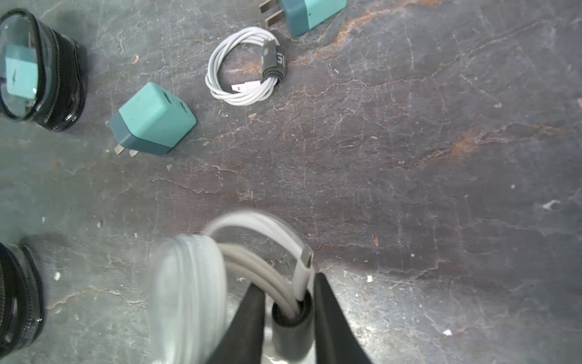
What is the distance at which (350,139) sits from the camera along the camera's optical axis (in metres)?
0.151

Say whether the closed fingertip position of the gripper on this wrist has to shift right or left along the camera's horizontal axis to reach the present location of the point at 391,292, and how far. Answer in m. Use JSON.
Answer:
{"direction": "right", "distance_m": 0.071}

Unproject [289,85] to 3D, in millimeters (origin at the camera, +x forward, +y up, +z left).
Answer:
(165, 69, -3)

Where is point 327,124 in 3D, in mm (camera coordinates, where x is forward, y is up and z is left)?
(156, 37, -32)

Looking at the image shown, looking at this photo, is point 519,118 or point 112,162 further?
point 112,162

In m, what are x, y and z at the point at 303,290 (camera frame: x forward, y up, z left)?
(0.089, -0.047, -0.008)

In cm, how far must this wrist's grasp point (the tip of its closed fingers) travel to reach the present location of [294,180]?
8.0

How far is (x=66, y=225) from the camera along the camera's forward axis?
212 mm

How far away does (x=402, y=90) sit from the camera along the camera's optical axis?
14.5 centimetres

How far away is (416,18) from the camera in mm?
146

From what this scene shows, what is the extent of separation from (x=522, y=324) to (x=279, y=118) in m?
0.198

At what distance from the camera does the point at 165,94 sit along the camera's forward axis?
0.159 meters

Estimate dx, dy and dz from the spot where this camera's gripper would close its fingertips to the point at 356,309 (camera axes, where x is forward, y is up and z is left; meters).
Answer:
(0.048, -0.037, -0.049)

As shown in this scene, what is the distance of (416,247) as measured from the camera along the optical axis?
13.7 cm

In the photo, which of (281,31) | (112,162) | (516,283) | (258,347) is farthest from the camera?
(112,162)

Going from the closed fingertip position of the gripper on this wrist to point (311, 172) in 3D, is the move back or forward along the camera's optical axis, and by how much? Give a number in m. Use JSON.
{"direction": "forward", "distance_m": 0.061}

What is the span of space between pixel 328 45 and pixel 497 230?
165mm

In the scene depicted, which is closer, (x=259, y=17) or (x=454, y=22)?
(x=454, y=22)

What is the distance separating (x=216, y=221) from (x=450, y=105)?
191 millimetres

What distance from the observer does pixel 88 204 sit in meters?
0.207

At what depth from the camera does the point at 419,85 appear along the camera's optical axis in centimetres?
14.3

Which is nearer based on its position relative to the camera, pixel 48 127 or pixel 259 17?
pixel 259 17

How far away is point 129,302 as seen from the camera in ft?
0.615

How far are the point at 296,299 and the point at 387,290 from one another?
0.086 metres

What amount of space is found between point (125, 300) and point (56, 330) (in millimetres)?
92

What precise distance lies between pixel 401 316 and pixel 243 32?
0.233 meters

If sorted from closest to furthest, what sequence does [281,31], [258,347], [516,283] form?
[258,347] < [516,283] < [281,31]
